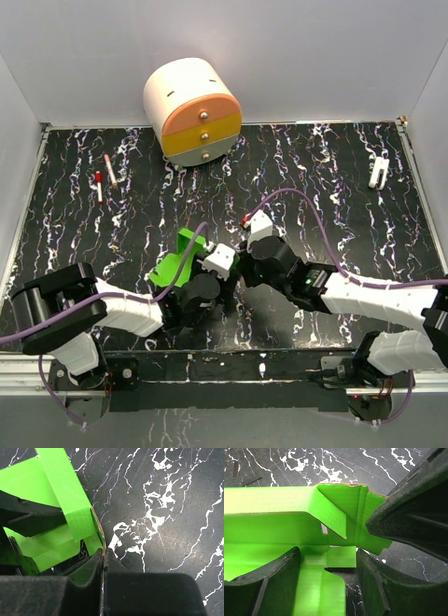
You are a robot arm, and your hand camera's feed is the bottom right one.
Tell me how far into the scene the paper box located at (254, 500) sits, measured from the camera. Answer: Somewhere near 0.081 metres.
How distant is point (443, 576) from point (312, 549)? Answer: I'd say 0.144 metres.
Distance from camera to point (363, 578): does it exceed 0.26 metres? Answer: Nope
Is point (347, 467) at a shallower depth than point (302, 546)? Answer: Nope
